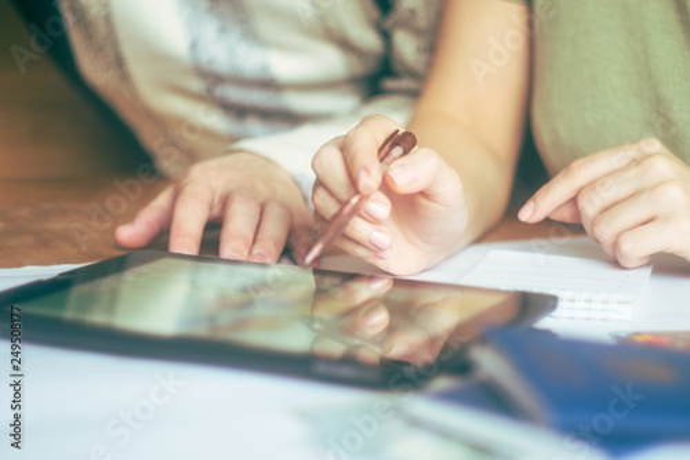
1. distance from camera to the pencil (m)? Use a full sentence.
The distance from the camera to the pencil comes out to 0.753 m.
2. What's the z-distance of the white paper sheet @ <565, 282> from the camera (m)? Use a full sentence.
Looking through the camera, the white paper sheet @ <565, 282> is about 0.743 m away.
3. Estimate how far from the lens pixel <153, 380> is. (in m) Use a full sentence.
The depth of pixel <153, 380> is 0.583 m.
4. distance camera pixel <451, 39>
(in m) Use a full sentence.
From where the picture was taken, pixel <451, 39> is about 1.029 m away.
5. Looking at this photo, what's the depth of pixel <14, 330> (m)? Use a full sentence.
Measured from the camera, pixel <14, 330> is 0.628 m away.
6. What depth would a depth sensor at the camera report for pixel <182, 329> (m)? Use a full sentence.
Along the camera's viewing axis, pixel <182, 329> is 0.612 m out.
